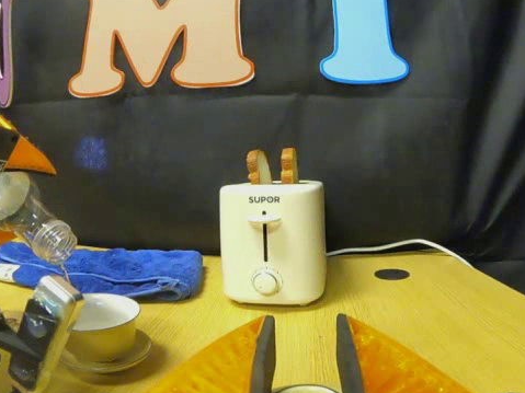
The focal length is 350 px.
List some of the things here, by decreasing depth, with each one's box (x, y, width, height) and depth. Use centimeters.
1. white toaster: [219, 181, 108, 124]; 39.0 cm
2. white cup: [66, 293, 74, 70]; 19.8 cm

